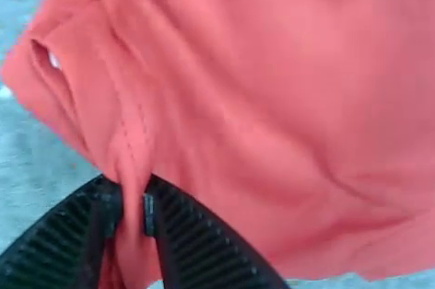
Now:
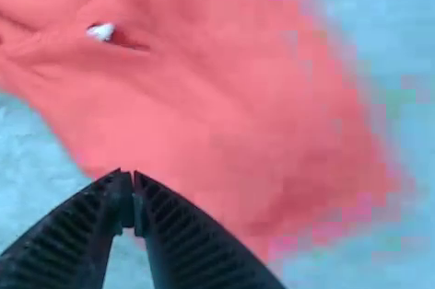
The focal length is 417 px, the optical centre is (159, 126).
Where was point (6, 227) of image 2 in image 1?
[23, 141]
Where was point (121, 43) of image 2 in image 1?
moved
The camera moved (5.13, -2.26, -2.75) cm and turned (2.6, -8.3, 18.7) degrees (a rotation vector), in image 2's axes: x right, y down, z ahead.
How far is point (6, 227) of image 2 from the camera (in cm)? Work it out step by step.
In image 1: (23, 141)
Lens distortion: small
With the camera's turn undone = (23, 141) rotated by (-2.6, 8.3, -18.7) degrees = (100, 191)
Disparity in x = 100 − 6 = 94 px
Pixels from centre = 100 − 159 = -59 px
Depth = (focal length × move right − pixels from centre × move ahead) / disparity = (417 × 5.13 − (-59) × (-2.75)) / 94 = (2139.21 − 162.25) / 94 = 1976.96 / 94 = 21.0 cm
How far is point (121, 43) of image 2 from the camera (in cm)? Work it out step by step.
In image 1: it moved, so can't triangulate
Depth ≈ 17.8 cm
